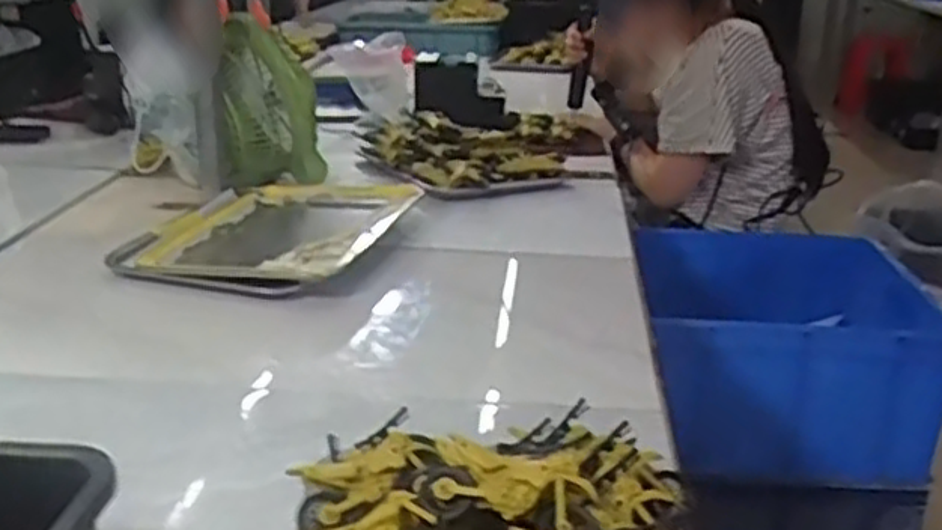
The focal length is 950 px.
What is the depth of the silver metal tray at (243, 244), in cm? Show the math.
Edge pixels: (106, 264), (424, 192)
Actual size ≈ 42.7 cm
Size in pixels = sqrt((424 - 106)^2 + (264 - 192)^2) = 326 px
Depth = focal length * actual size / size in pixels = 950 * 42.7 / 326 = 124.4 cm
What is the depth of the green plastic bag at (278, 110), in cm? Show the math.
Edge pixels: (246, 13), (272, 182)
Actual size ≈ 26.4 cm
Size in pixels = sqrt((272 - 246)^2 + (182 - 13)^2) = 171 px
Depth = focal length * actual size / size in pixels = 950 * 26.4 / 171 = 146.7 cm
